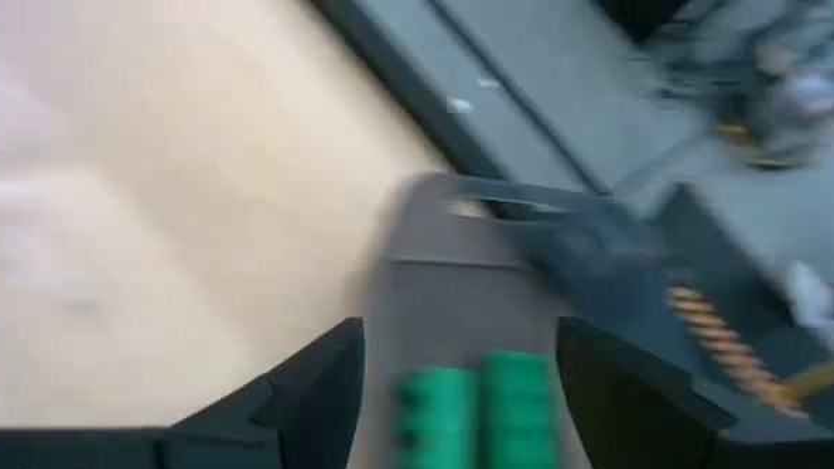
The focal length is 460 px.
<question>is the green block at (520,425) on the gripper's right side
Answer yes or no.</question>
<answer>Yes</answer>
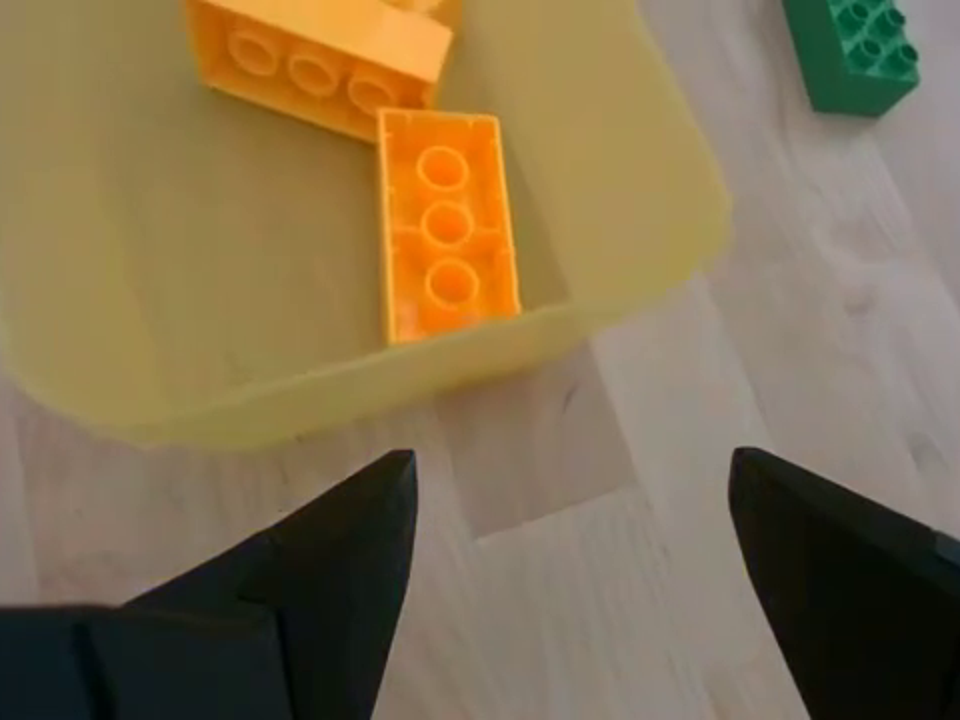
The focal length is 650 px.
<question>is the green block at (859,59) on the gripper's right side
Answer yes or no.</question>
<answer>Yes</answer>
